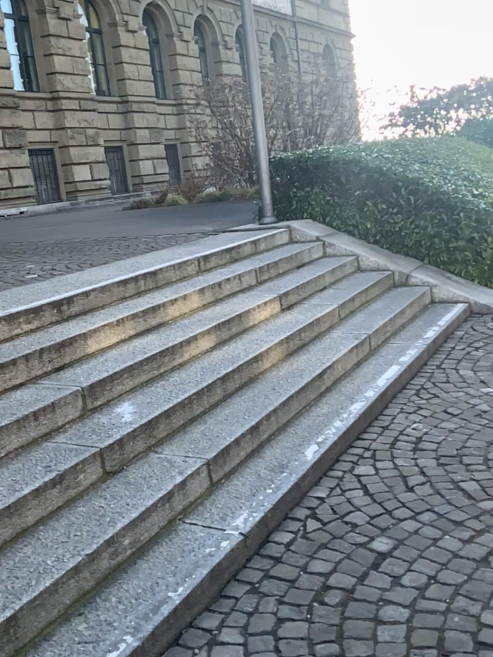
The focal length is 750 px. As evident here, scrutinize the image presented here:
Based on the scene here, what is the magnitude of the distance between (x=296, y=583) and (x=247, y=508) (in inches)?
17.9

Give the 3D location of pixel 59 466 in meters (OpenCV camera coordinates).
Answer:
(-0.76, 0.56, 3.13)

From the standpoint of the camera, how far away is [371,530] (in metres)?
3.12

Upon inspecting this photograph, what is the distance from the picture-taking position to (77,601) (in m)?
2.61

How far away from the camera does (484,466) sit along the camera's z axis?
359 centimetres

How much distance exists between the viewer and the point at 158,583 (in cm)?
271

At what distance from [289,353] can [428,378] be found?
91 cm

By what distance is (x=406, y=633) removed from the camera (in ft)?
8.06

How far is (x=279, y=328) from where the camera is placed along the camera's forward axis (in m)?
4.84

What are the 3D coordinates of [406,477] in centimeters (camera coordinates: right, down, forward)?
(75, 69, 356)

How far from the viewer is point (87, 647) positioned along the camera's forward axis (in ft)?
7.83

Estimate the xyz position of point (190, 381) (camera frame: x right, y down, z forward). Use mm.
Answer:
(-303, 286, 4102)

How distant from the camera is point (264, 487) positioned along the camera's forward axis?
3.37 m

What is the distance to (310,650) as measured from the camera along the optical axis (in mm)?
2423
